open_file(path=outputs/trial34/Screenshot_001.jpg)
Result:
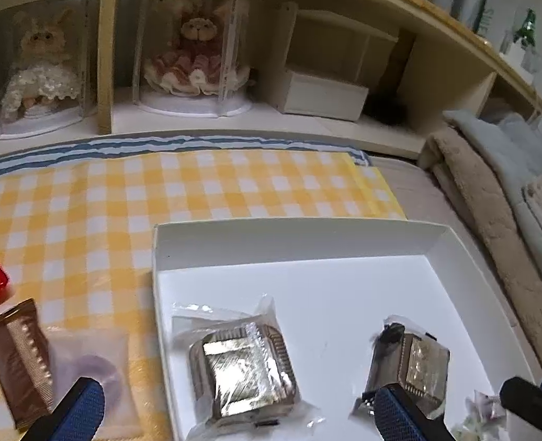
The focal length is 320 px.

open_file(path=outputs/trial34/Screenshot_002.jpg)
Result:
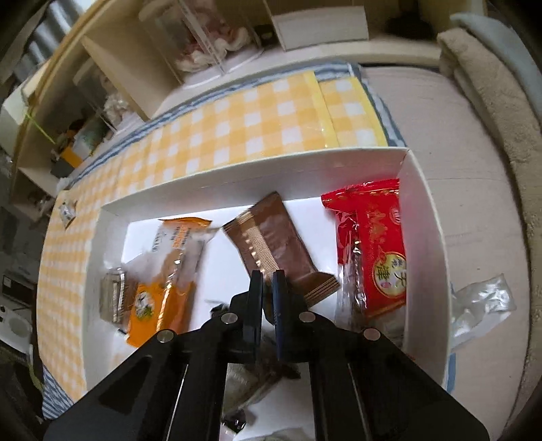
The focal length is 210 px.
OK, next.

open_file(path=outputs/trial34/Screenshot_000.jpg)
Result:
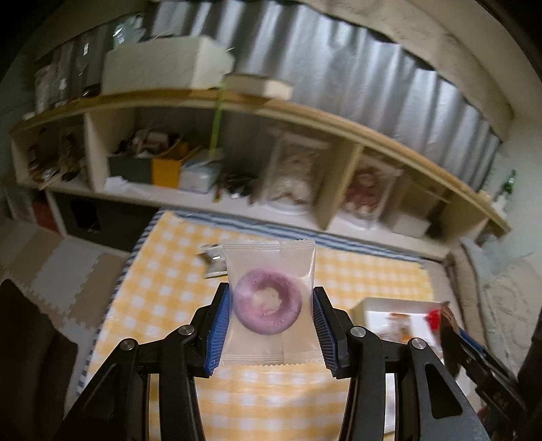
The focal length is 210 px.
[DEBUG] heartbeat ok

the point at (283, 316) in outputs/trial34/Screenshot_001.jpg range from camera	23.2cm
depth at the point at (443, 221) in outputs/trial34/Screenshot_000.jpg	73.7cm
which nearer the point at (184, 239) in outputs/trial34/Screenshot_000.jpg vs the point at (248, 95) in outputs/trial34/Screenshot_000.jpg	the point at (248, 95) in outputs/trial34/Screenshot_000.jpg
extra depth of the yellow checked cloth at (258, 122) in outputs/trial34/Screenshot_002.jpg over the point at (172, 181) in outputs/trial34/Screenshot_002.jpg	4.4cm
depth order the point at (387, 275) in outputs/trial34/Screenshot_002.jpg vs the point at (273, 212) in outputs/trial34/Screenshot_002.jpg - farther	the point at (273, 212) in outputs/trial34/Screenshot_002.jpg
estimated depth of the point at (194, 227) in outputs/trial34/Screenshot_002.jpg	16.6cm
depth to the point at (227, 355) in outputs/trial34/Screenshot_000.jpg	9.1cm
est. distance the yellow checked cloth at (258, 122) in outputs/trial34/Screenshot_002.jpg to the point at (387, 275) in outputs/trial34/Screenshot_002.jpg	18.7cm
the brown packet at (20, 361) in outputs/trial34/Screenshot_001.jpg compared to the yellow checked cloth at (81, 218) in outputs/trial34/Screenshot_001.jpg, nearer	the brown packet
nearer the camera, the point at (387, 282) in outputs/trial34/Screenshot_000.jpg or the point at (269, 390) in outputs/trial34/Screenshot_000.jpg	the point at (269, 390) in outputs/trial34/Screenshot_000.jpg
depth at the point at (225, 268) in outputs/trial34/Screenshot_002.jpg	16.3cm
